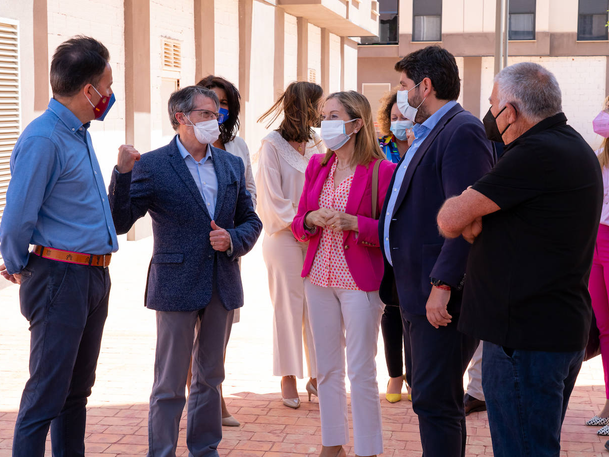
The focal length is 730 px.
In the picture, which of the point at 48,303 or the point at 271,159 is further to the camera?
the point at 271,159

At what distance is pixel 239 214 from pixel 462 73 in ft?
117

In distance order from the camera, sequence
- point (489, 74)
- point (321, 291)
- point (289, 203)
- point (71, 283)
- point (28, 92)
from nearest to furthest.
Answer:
point (71, 283) → point (321, 291) → point (289, 203) → point (28, 92) → point (489, 74)

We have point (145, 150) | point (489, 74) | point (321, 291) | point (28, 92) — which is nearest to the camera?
point (321, 291)

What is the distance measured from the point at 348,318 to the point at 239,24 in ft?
46.5

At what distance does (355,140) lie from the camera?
4356mm

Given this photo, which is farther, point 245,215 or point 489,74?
point 489,74

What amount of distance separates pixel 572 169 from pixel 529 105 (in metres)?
0.32

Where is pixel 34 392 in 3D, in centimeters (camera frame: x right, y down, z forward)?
(-126, 76, 341)

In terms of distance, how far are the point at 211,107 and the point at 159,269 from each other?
97 centimetres

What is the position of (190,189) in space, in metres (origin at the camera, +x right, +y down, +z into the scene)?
(-0.63, -0.22, 4.03)

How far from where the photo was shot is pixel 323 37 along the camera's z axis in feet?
84.2

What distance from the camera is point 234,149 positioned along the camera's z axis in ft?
17.4

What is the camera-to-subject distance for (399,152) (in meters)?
6.45

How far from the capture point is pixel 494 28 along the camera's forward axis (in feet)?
122

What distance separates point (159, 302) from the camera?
3.96m

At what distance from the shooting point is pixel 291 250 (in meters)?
5.24

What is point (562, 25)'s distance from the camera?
37482 millimetres

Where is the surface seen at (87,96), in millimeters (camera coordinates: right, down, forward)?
(-1064, -645, 3583)

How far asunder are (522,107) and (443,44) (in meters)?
36.1

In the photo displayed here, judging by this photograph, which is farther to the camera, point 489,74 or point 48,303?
point 489,74

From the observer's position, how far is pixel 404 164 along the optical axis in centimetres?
377

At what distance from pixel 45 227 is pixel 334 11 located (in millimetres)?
19632
